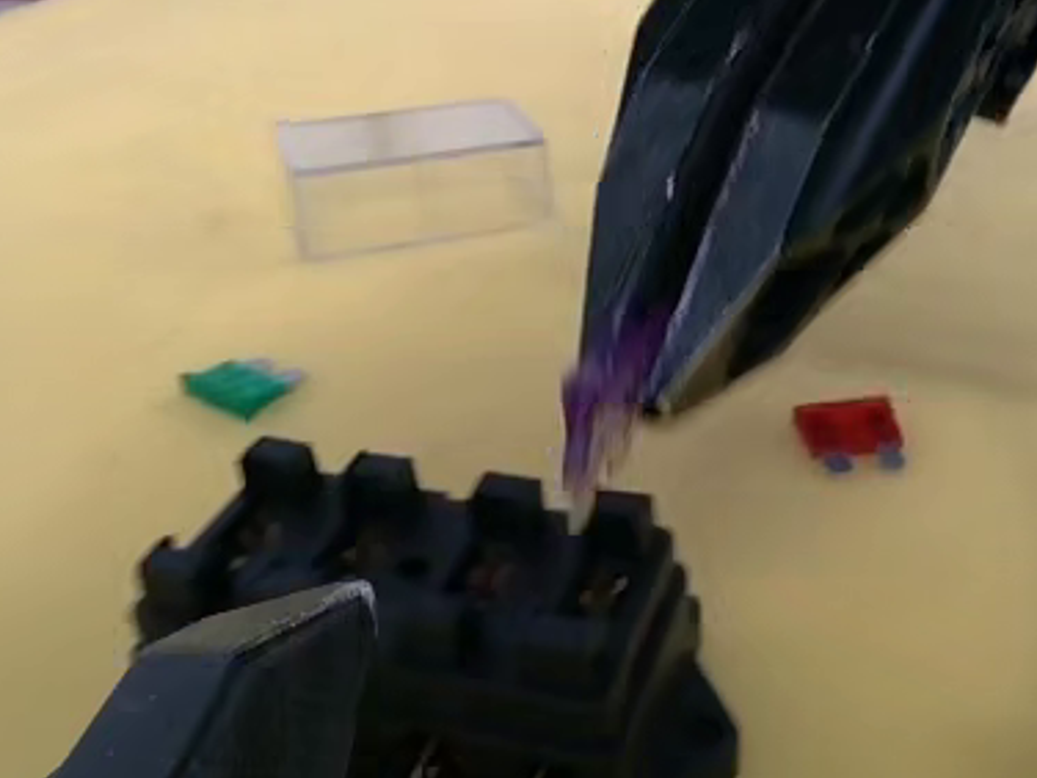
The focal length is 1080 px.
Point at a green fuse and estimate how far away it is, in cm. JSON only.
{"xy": [244, 390], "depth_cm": 23.3}
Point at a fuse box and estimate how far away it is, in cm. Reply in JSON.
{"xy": [445, 674], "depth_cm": 13.4}
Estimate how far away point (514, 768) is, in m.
0.139
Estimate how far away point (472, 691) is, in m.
0.133
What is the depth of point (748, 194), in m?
0.101
